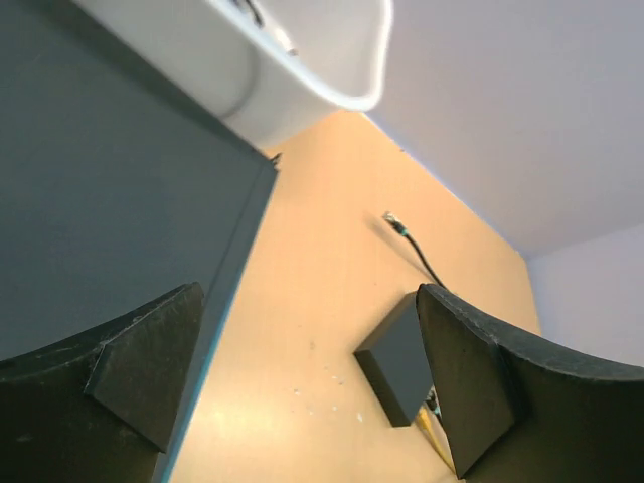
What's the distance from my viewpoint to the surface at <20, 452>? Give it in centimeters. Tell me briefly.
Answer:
Somewhere near 6.3 centimeters.
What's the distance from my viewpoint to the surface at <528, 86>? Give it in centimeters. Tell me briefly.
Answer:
Somewhere near 60.0 centimeters.
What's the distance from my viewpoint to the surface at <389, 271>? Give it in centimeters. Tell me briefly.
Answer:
Somewhere near 54.9 centimeters.
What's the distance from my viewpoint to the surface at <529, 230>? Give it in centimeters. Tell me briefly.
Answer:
Somewhere near 92.1 centimeters.
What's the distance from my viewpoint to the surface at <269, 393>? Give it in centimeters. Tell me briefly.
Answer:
Somewhere near 34.8 centimeters.
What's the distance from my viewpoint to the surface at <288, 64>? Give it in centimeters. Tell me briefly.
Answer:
Somewhere near 29.4 centimeters.
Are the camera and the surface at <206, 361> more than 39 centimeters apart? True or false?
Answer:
false
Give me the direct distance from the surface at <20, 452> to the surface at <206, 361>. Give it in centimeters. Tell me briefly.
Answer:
Roughly 21.8 centimeters in a straight line.
